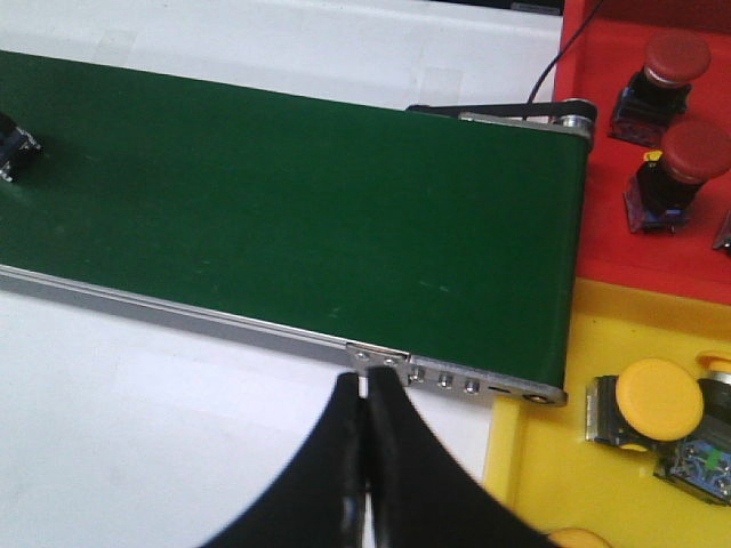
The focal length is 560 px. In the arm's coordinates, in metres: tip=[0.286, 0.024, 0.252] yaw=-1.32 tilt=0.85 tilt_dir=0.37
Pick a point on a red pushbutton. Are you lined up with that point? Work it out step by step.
Red pushbutton: at (676, 54)
Where the gripper would land, going straight down: (419, 490)
Error right in the picture ≈ 0.167 m
Error up in the picture ≈ 0.231 m
Picture right, in the arm's axes = (cos(yaw), sin(yaw)) = (cos(-1.32), sin(-1.32)) = (0.248, -0.969)
Picture up, in the arm's axes = (-sin(yaw), cos(yaw)) = (0.969, 0.248)
Move = error right × picture right + error up × picture up = 0.167 × (0.248, -0.969) + 0.231 × (0.969, 0.248) = (0.265, -0.105) m
New position = tip + move = (0.286, 0.024) + (0.265, -0.105) = (0.551, -0.081) m
Distance to move = √(0.265² + (-0.105)²) = 0.285 m
Lined up (within 0.02 m)? 0.285 ≥ 0.02, so no
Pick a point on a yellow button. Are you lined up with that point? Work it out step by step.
Yellow button: at (658, 394)
Where the gripper would land, going straight down: (419, 490)
Error right in the picture ≈ 0.113 m
Error up in the picture ≈ 0.036 m
Picture right, in the arm's axes = (cos(yaw), sin(yaw)) = (cos(-1.32), sin(-1.32)) = (0.248, -0.969)
Picture up, in the arm's axes = (-sin(yaw), cos(yaw)) = (0.969, 0.248)
Move = error right × picture right + error up × picture up = 0.113 × (0.248, -0.969) + 0.036 × (0.969, 0.248) = (0.063, -0.101) m
New position = tip + move = (0.286, 0.024) + (0.063, -0.101) = (0.349, -0.077) m
Distance to move = √(0.063² + (-0.101)²) = 0.119 m
Lined up (within 0.02 m)? 0.119 ≥ 0.02, so no
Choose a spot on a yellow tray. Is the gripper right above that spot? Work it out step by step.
Yellow tray: at (562, 480)
Where the gripper would land, going straight down: (419, 490)
Error right in the picture ≈ 0.077 m
Error up in the picture ≈ 0.009 m
Picture right, in the arm's axes = (cos(yaw), sin(yaw)) = (cos(-1.32), sin(-1.32)) = (0.248, -0.969)
Picture up, in the arm's axes = (-sin(yaw), cos(yaw)) = (0.969, 0.248)
Move = error right × picture right + error up × picture up = 0.077 × (0.248, -0.969) + 0.009 × (0.969, 0.248) = (0.028, -0.072) m
New position = tip + move = (0.286, 0.024) + (0.028, -0.072) = (0.314, -0.048) m
Distance to move = √(0.028² + (-0.072)²) = 0.077 m
Lined up (within 0.02 m)? 0.077 ≥ 0.02, so no
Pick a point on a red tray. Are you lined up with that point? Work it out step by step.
Red tray: at (679, 263)
Where the gripper would land, going straight down: (419, 490)
Error right in the picture ≈ 0.172 m
Error up in the picture ≈ 0.137 m
Picture right, in the arm's axes = (cos(yaw), sin(yaw)) = (cos(-1.32), sin(-1.32)) = (0.248, -0.969)
Picture up, in the arm's axes = (-sin(yaw), cos(yaw)) = (0.969, 0.248)
Move = error right × picture right + error up × picture up = 0.172 × (0.248, -0.969) + 0.137 × (0.969, 0.248) = (0.175, -0.133) m
New position = tip + move = (0.286, 0.024) + (0.175, -0.133) = (0.461, -0.109) m
Distance to move = √(0.175² + (-0.133)²) = 0.220 m
Lined up (within 0.02 m)? 0.220 ≥ 0.02, so no
